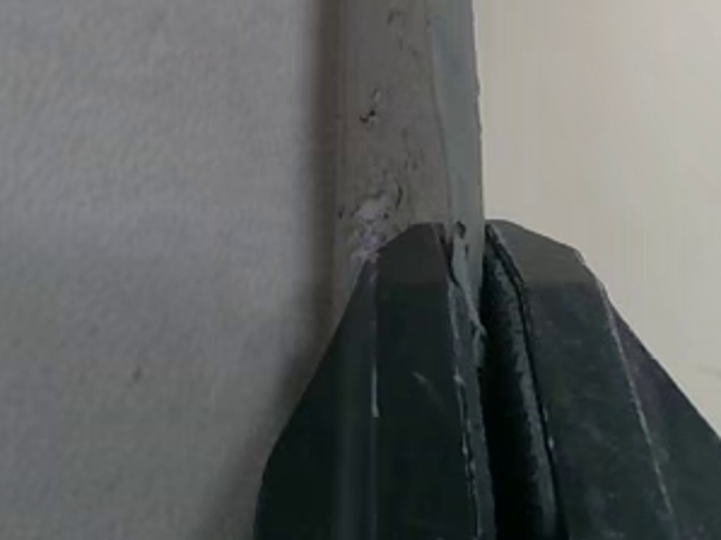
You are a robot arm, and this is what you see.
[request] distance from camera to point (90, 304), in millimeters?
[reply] 94mm
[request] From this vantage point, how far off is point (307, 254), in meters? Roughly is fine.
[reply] 0.10m
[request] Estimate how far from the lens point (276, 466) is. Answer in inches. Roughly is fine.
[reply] 3in
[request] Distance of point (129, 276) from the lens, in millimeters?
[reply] 96mm
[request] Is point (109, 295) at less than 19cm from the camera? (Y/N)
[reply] Y
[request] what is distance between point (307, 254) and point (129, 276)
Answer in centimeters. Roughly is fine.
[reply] 2cm
